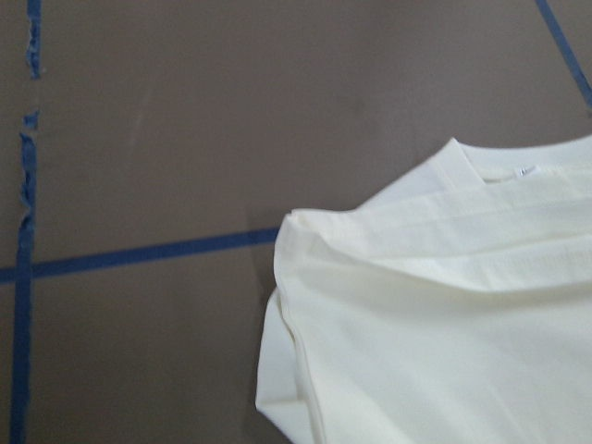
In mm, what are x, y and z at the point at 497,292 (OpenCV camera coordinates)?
(121, 41, 259)

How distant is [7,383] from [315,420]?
0.169 meters

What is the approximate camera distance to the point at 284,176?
284 millimetres

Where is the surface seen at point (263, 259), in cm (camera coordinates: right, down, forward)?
(-2.0, 2.2, 26.5)

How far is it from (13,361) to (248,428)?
136mm

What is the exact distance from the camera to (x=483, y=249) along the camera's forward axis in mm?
269

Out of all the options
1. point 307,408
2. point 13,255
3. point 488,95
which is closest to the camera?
point 307,408

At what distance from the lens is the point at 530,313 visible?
25.9 cm

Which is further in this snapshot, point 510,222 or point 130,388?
point 510,222

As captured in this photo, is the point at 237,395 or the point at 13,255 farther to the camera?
the point at 13,255

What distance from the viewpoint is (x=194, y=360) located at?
0.243 m

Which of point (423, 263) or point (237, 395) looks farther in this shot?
point (423, 263)

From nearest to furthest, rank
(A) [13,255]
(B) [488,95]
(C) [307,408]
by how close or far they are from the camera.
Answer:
(C) [307,408]
(A) [13,255]
(B) [488,95]

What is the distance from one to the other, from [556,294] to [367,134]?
0.513 feet

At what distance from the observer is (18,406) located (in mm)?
230

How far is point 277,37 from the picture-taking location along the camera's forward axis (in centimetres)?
32.4

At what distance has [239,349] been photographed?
0.806ft

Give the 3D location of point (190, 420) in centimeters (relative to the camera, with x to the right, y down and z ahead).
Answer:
(-5.7, 10.6, 23.2)

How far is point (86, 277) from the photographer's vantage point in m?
0.255

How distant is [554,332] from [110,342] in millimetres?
261

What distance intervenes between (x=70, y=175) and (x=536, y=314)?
0.304 meters

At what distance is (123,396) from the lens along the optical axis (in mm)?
234

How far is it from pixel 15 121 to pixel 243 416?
0.798ft
